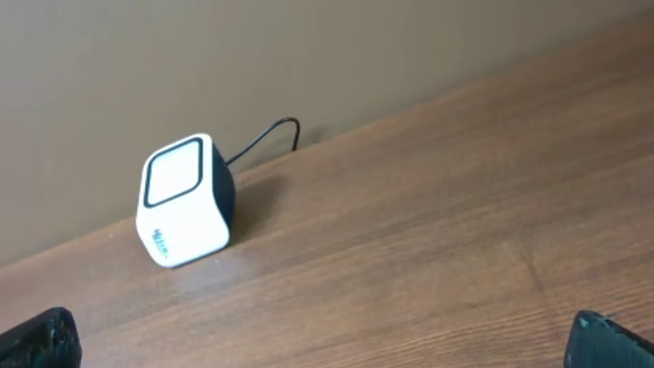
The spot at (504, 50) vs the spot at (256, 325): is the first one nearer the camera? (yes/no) No
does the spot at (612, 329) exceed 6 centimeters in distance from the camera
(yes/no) Yes
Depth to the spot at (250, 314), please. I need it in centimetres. Roughly 41.5 centimeters
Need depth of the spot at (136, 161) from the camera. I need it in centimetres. Roughly 68.2 centimeters
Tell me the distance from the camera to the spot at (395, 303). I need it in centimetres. Roughly 35.7 centimeters
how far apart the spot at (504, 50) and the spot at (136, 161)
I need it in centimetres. Roughly 49.8 centimeters
